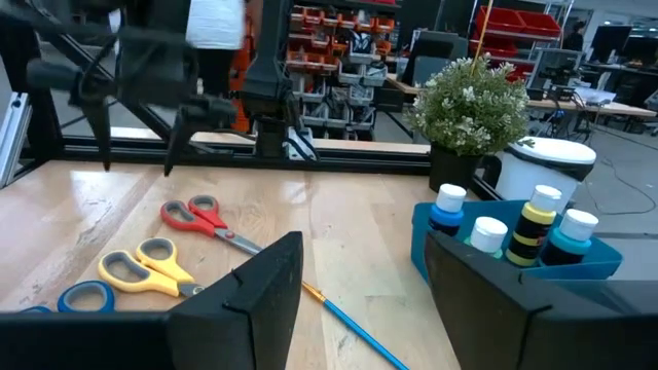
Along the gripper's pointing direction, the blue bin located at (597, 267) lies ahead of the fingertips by 0.178 meters.
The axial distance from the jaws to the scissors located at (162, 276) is 0.176 meters.
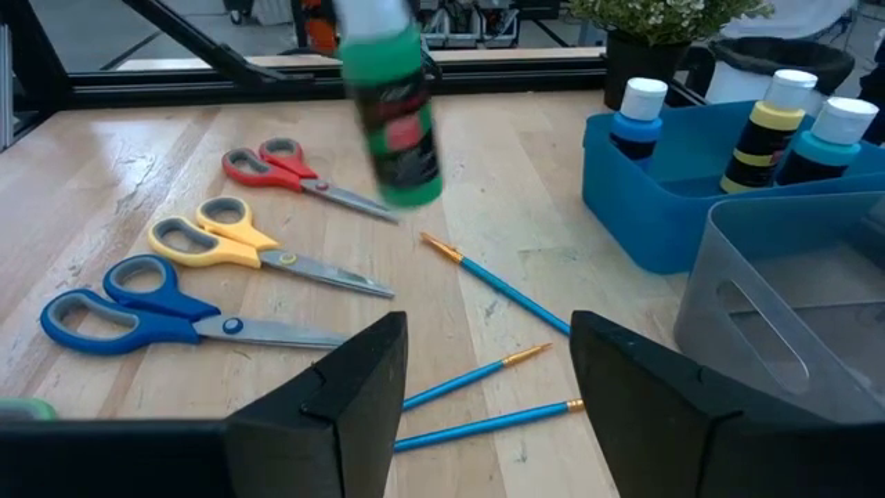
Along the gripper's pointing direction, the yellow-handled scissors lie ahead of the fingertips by 0.202 meters.
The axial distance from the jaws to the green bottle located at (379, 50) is 0.086 meters.
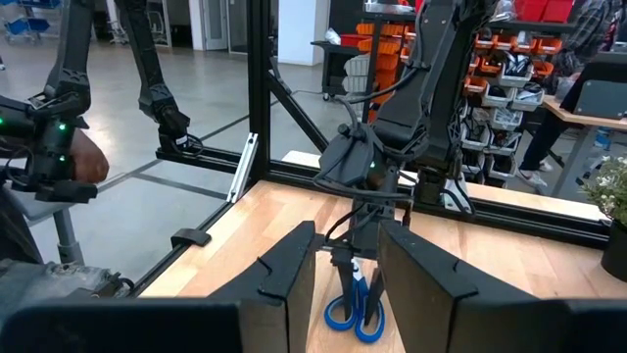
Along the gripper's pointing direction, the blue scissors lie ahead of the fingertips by 0.213 meters.
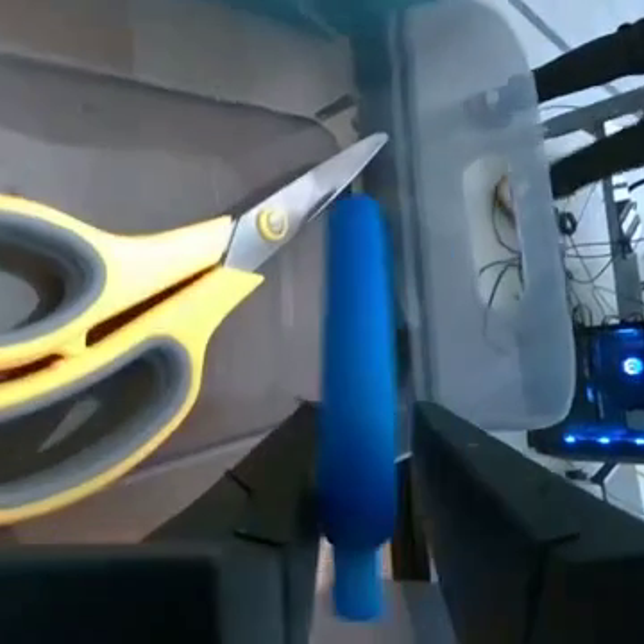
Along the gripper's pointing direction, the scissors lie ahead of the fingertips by 0.067 meters.
